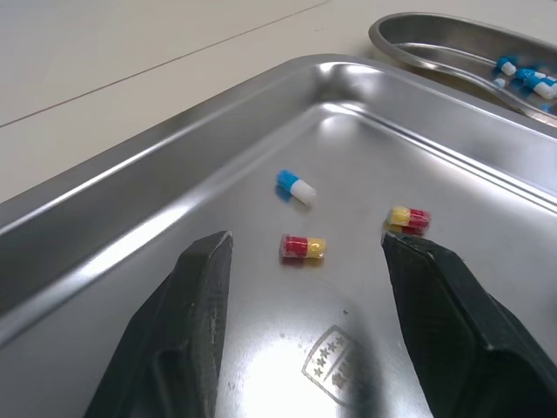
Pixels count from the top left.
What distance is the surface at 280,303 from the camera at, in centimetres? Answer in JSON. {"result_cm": 11.6}
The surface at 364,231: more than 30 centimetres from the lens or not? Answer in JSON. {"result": false}
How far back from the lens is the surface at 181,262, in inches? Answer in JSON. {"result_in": 3.1}
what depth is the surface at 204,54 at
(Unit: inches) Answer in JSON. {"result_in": 9.1}
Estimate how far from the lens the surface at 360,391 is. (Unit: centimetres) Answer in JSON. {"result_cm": 9.9}
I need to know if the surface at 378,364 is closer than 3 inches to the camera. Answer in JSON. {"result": false}
